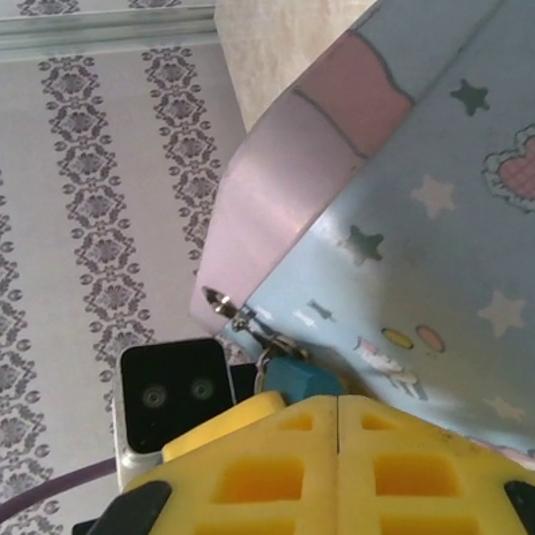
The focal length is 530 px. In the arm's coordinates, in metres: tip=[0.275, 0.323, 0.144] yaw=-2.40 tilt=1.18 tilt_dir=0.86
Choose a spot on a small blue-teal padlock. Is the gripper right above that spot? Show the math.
Small blue-teal padlock: pixel (298, 376)
Where the gripper would land: (425, 392)
Gap right in the image ≈ -0.027 m
Gap up in the image ≈ -0.016 m, ignoring height (the point only appears above the landing spot because of the viewpoint)
Image right, in the arm's axes = (cos(yaw), sin(yaw)) = (cos(-2.40), sin(-2.40)) = (-0.737, -0.675)
Image up, in the arm's axes = (-sin(yaw), cos(yaw)) = (0.675, -0.737)
Move = gap right × image right + gap up × image up = -0.027 × (-0.737, -0.675) + (-0.016) × (0.675, -0.737) = (0.009, 0.030) m
Target = tip + move = (0.275, 0.323) + (0.009, 0.030) = (0.284, 0.353) m
Distance to move = √(0.009² + 0.030²) = 0.031 m
Lined up (within 0.02 m)? 0.031 ≥ 0.02, so no
